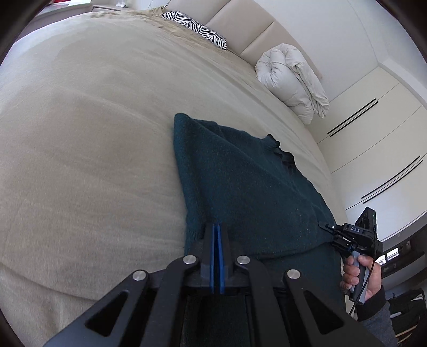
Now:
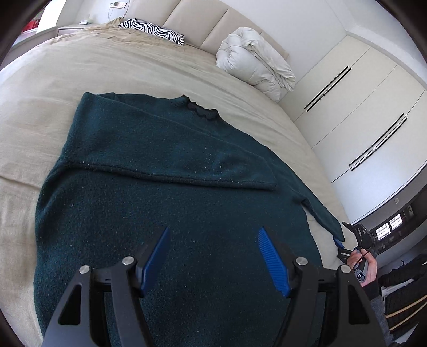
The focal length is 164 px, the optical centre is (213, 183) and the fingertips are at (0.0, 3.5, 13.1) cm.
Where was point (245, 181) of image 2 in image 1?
[319, 240]
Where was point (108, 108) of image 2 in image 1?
[222, 152]
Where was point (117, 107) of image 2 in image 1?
[232, 154]
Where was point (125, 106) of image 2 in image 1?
[239, 153]
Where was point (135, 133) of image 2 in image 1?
[256, 197]
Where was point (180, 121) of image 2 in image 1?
[275, 172]
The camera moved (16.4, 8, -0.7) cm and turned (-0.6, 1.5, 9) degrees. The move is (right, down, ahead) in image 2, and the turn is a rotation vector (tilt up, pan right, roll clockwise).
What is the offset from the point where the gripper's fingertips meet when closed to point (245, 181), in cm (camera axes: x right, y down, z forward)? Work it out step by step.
Match in image 1: (319, 240)
Lens distortion: too large to triangulate
Depth by eye ≈ 27.7 cm
Right of the camera = (x - centre x) × depth / focal length = (245 - 213) × 27.7 / 164 = 5.4 cm
Down from the camera = (y - centre y) × depth / focal length = (181 - 183) × 27.7 / 164 = -0.3 cm
From the fingertips = (right, down, depth) - fingertips = (5.4, -0.3, 27.7) - (0.0, 3.5, 13.1) = (5.4, -3.8, 14.6) cm
Between the fingers? no
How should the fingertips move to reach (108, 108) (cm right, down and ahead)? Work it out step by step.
Match in image 1: (222, 152)
Lens distortion: too large to triangulate
Depth by eye ≈ 19.9 cm
Right of the camera ≈ -16.6 cm
Down from the camera ≈ -11.8 cm
From the fingertips = (right, down, depth) - fingertips = (-16.6, -11.8, 19.9) - (0.0, 3.5, 13.1) = (-16.6, -15.3, 6.8) cm
Between the fingers? no
